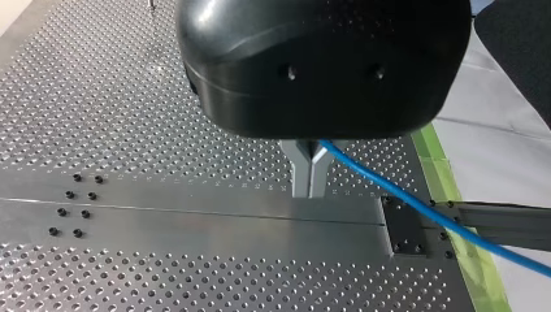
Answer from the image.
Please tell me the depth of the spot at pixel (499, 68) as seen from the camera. 95.4 centimeters
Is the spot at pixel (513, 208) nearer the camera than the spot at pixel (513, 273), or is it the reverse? the spot at pixel (513, 273)
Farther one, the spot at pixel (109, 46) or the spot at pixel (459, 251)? the spot at pixel (109, 46)
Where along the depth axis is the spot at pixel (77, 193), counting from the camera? 55.0 centimeters
